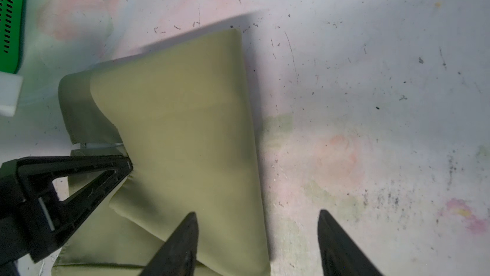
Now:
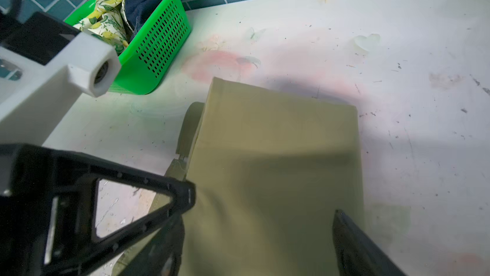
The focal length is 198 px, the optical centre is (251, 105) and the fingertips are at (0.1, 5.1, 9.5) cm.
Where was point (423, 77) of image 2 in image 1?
out of view
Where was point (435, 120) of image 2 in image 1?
[312, 14]
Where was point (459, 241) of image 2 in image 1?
[329, 128]
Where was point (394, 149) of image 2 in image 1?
[277, 59]
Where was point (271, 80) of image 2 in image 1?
[147, 13]
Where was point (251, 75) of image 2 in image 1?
[122, 13]
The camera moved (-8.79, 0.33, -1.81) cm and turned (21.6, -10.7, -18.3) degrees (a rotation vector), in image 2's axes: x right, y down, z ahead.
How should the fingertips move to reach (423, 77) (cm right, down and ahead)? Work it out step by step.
Same point in image 1: out of view, so can't triangulate
Depth ≈ 23.6 cm
Right of the camera ≈ 20.4 cm
Down from the camera ≈ -3.1 cm
Offset = (right, down, depth) - fingertips = (20.4, -3.1, 23.6) - (0.1, 5.1, 9.5) = (20.3, -8.2, 14.1) cm
Between the fingers? no
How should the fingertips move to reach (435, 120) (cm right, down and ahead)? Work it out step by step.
Same point in image 1: (312, 14)
Lens distortion: small
Corrected for the turn = (312, 14) rotated by (-21.6, 10.7, 18.3) degrees = (363, 118)
Parallax in x = 363 - 435 = -72 px
Pixels from centre = 363 - 251 = 112 px
Depth = (focal length * move right - pixels from centre * move ahead) / parallax = (198 * (-8.79) - 112 * (-1.81)) / (-72) = (-1740.42 - (-202.72)) / (-72) = -1537.7 / (-72) = 21.4 cm
Right of the camera = (x - centre x) * depth / focal length = (435 - 251) * 21.4 / 198 = 19.9 cm
Down from the camera = (y - centre y) * depth / focal length = (120 - 105) * 21.4 / 198 = 1.6 cm
Offset = (right, down, depth) - fingertips = (19.9, 1.6, 21.4) - (0.1, 5.1, 9.5) = (19.8, -3.5, 11.9) cm
Between the fingers? no
